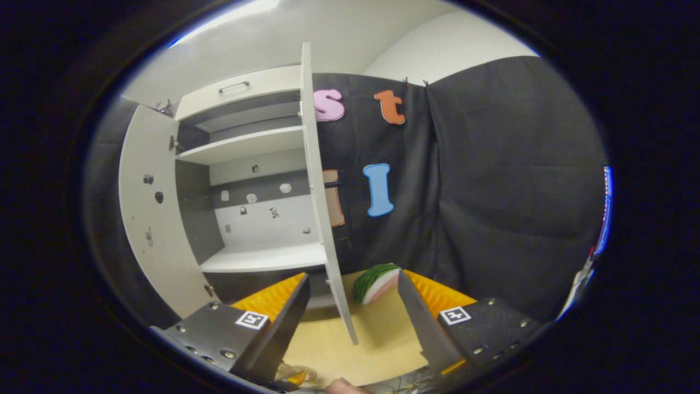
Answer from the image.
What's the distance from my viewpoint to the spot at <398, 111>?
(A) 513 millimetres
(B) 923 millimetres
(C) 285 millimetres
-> B
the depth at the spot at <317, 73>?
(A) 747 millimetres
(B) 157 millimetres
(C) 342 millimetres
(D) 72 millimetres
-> A
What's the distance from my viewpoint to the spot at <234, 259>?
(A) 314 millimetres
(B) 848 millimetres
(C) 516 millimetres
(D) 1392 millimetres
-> C
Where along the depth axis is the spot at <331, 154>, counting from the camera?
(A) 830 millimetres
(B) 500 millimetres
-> A
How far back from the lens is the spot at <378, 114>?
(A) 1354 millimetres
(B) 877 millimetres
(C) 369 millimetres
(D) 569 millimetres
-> B
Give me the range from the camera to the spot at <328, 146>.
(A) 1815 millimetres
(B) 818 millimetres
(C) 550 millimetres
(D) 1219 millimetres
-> B
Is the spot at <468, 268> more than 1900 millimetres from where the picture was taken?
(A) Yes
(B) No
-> B
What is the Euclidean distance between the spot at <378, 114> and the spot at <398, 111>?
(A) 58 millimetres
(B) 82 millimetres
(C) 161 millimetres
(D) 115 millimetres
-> C
